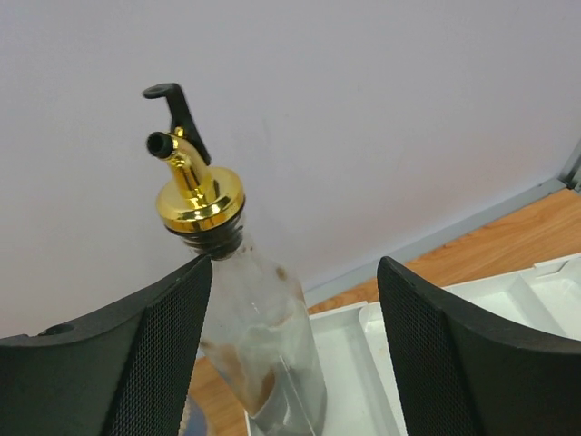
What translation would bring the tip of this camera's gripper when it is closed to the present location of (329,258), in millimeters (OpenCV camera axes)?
(38, 22, 255)

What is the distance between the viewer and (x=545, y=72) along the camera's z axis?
363 millimetres

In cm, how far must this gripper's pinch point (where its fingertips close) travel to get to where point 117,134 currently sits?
14.7

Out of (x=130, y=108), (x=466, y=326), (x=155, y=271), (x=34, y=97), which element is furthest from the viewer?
(x=155, y=271)

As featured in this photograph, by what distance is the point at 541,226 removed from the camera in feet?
1.502

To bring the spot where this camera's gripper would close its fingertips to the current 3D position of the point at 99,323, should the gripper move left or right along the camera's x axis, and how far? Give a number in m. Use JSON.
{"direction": "left", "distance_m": 0.044}

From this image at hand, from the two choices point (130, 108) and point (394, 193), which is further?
point (394, 193)

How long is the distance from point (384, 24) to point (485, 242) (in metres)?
0.312

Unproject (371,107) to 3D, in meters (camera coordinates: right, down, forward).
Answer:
(0.062, -0.093, 0.292)

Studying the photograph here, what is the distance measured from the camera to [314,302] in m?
0.409

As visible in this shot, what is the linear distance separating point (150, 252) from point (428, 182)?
0.296 m

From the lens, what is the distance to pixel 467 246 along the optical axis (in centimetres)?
44.4

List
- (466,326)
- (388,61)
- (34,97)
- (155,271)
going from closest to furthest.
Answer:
(466,326) → (34,97) → (388,61) → (155,271)

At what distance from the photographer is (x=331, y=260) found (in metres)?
0.408

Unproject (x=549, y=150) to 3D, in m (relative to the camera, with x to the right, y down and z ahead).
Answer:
(0.346, -0.096, 0.478)

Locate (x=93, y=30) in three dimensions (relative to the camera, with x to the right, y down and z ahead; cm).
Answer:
(-10.3, -9.7, 17.8)

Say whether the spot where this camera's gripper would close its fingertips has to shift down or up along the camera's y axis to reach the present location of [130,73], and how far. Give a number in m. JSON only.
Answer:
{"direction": "up", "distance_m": 0.104}

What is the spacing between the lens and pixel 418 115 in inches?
12.67

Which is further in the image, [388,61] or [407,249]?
[407,249]

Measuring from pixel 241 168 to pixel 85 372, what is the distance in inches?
8.71

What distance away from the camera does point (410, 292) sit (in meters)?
0.109

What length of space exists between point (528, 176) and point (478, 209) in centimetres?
8.9

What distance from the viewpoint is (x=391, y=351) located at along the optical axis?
0.130m

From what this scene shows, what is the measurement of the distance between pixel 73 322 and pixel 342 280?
367 millimetres

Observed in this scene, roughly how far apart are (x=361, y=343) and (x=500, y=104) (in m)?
0.286

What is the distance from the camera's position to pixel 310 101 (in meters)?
0.262

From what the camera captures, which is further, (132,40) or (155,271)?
(155,271)
